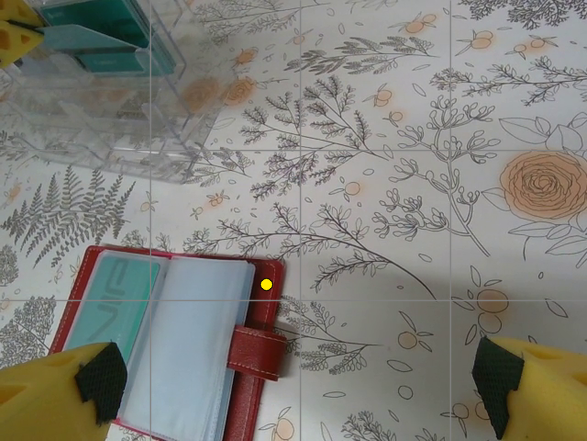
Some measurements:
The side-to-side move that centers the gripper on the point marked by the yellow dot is 17 millimeters left.
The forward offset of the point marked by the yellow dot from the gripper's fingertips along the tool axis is 98 millimeters.
